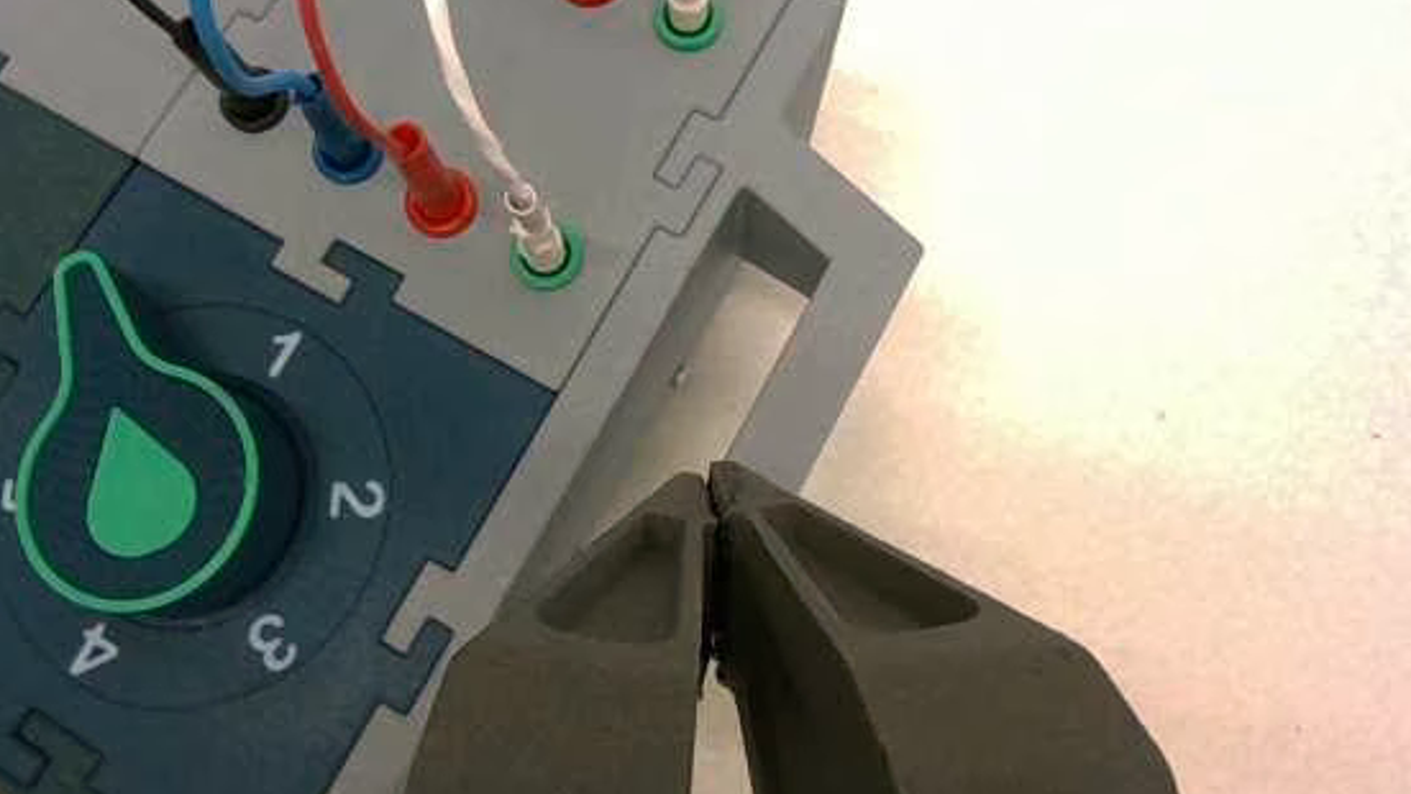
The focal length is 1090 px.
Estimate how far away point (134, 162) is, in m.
0.22
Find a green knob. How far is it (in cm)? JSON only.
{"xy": [137, 467], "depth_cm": 18.2}
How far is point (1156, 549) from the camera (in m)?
0.28
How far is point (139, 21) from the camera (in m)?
0.23
